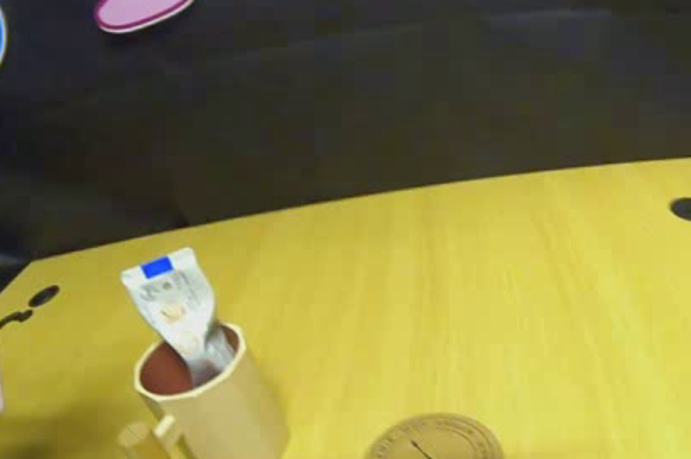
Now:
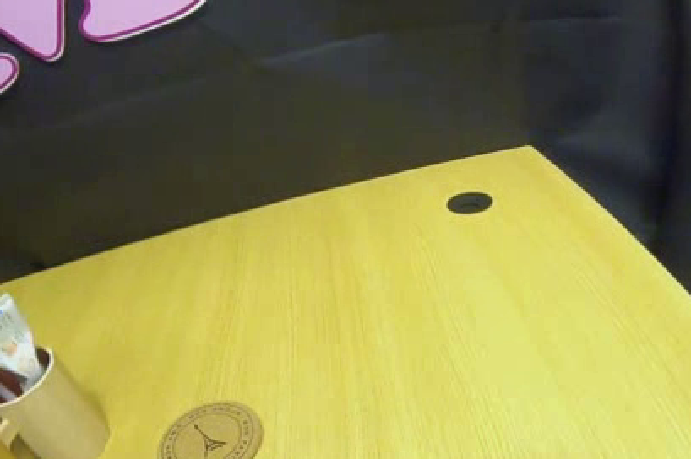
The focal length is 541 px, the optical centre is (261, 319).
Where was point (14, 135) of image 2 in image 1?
[180, 69]
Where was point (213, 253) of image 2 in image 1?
[406, 229]
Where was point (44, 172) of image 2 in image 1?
[211, 116]
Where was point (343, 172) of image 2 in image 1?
[551, 157]
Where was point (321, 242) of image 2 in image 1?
[538, 231]
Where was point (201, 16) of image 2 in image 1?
out of view
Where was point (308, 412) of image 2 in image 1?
[560, 439]
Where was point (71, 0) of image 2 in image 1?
out of view
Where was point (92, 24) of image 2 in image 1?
out of view
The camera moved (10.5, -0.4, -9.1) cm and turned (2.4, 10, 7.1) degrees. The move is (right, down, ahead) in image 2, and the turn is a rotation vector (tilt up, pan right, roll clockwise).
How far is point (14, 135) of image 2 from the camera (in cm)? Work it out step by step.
Match in image 1: (180, 69)
Lens distortion: too large to triangulate
Estimated depth: about 64.0 cm
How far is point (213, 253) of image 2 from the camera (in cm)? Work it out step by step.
Match in image 1: (406, 229)
Lens distortion: too large to triangulate
Estimated depth: about 68.9 cm
